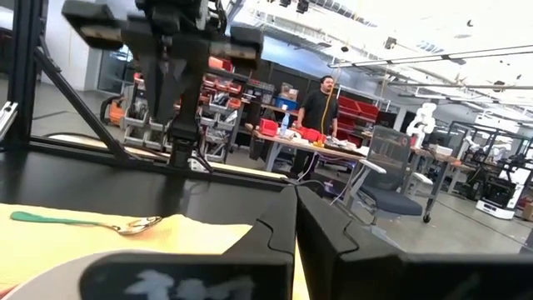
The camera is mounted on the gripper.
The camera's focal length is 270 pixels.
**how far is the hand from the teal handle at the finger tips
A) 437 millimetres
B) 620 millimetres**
A)

